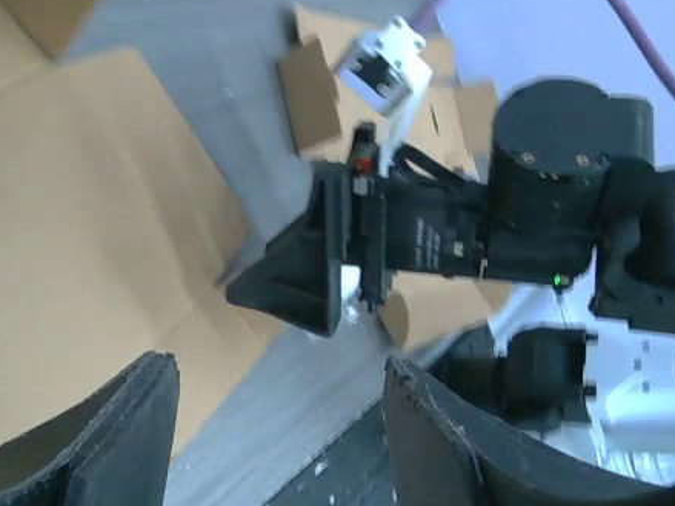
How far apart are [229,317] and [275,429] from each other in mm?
93

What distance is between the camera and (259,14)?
52.3cm

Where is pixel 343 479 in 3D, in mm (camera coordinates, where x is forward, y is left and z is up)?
(485, -5, -185)

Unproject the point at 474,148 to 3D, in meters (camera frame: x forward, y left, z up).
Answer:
(0.740, -0.161, 0.123)

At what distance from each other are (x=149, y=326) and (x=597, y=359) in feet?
1.152

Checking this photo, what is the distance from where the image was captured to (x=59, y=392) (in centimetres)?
33.7

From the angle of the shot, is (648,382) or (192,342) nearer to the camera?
(192,342)

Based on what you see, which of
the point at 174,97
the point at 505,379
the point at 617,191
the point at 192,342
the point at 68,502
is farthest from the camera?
the point at 505,379

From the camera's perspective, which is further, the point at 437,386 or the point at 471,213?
the point at 471,213

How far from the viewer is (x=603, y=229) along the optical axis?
31.0cm

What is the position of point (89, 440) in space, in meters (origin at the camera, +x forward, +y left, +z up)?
(0.084, 0.036, -0.027)

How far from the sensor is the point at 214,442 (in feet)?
1.335

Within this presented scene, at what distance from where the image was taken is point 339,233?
1.078 ft

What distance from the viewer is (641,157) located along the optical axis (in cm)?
26.4

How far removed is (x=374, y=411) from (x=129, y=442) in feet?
1.478

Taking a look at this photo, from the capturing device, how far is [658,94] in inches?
27.00

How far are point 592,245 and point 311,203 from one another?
14.8cm

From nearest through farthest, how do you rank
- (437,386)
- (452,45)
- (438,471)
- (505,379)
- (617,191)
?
1. (438,471)
2. (437,386)
3. (617,191)
4. (505,379)
5. (452,45)

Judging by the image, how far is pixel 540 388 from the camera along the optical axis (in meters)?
0.503

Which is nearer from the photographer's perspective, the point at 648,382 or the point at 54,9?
the point at 54,9

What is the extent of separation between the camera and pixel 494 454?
0.081 meters

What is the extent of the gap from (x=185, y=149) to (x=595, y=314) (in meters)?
0.292

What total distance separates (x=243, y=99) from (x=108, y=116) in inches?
4.89
